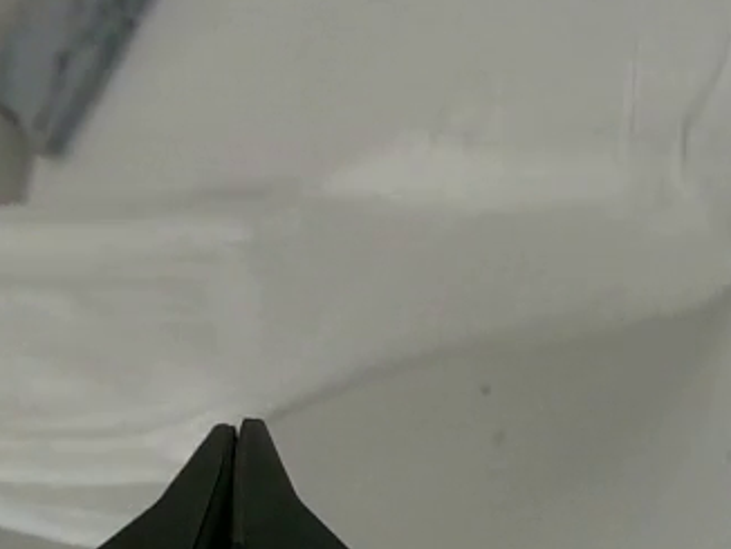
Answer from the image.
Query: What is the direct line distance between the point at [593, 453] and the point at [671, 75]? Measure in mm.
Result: 189 millimetres
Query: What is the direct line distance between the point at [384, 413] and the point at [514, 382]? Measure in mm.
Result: 80 millimetres
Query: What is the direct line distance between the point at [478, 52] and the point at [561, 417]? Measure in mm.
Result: 224 millimetres
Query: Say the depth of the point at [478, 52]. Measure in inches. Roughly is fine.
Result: 21 inches
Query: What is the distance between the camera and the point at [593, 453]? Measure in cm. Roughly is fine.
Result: 42 centimetres
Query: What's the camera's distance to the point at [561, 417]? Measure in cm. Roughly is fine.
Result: 43 centimetres
